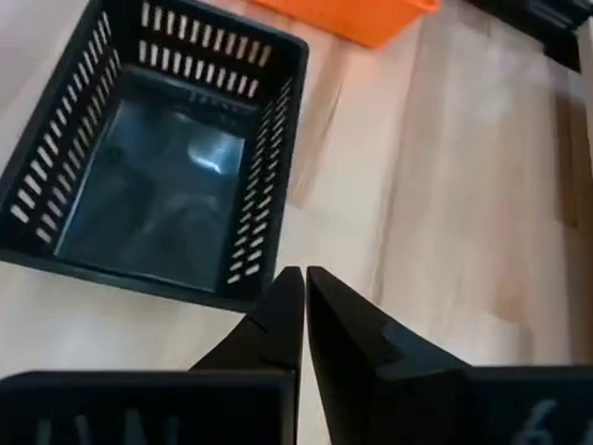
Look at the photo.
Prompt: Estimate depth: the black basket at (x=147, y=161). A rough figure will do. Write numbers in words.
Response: Twenty-two centimetres

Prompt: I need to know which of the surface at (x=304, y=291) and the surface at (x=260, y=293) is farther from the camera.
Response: The surface at (x=260, y=293)

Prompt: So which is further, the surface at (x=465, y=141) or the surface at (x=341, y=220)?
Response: The surface at (x=465, y=141)

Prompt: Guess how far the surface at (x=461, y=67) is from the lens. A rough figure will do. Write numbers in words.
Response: Thirty-five centimetres

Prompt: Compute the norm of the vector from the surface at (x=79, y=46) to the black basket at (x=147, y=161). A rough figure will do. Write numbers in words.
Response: Six centimetres

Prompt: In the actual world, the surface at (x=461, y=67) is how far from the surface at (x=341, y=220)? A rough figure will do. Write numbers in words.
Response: Twenty centimetres

